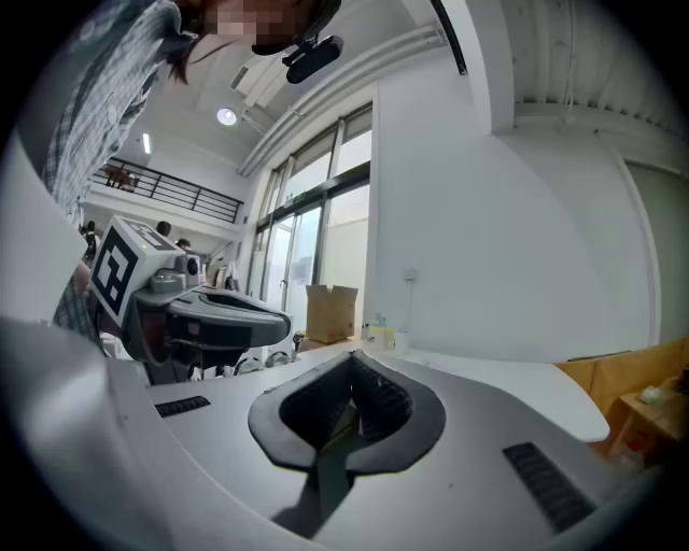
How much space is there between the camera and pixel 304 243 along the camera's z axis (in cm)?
251.3

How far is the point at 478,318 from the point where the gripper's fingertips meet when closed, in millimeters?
1062

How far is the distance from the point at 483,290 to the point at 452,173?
2.873ft

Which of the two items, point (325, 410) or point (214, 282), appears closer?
point (325, 410)

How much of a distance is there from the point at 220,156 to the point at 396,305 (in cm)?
599.5

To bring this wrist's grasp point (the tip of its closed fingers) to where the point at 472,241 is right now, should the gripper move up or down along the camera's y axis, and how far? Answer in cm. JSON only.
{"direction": "up", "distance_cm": 26.0}

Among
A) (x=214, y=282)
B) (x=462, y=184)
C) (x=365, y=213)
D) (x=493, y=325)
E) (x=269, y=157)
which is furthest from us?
(x=269, y=157)

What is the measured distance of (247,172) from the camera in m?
4.149

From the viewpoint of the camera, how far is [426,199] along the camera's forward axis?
1.110 m

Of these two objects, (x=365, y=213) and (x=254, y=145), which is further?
(x=254, y=145)

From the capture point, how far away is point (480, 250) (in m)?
0.851

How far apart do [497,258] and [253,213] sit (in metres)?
4.865

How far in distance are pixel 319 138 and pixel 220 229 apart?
3606 millimetres

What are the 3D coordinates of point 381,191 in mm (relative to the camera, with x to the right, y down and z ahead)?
(280, -754, 1372)

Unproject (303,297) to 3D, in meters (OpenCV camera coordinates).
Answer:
(-0.689, 0.342, 2.285)

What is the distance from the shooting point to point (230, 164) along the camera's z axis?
3720 mm

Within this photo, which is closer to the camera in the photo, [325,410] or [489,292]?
[325,410]

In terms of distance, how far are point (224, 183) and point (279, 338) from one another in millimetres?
5913

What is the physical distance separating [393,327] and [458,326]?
0.441 metres

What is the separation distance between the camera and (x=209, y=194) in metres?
3.503

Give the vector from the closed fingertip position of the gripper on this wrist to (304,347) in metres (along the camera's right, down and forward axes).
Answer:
(-0.358, 0.521, 1.080)

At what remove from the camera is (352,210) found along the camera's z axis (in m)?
2.041

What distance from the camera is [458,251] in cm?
94.0

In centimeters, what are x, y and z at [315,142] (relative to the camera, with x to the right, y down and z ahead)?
(-81.0, -306.4, 314.3)

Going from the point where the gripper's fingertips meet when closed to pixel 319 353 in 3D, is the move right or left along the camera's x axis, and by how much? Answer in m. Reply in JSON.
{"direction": "left", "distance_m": 0.158}

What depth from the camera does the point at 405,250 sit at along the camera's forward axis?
1169 millimetres

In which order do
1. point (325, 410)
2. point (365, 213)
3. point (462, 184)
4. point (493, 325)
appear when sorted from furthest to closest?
point (365, 213), point (462, 184), point (493, 325), point (325, 410)
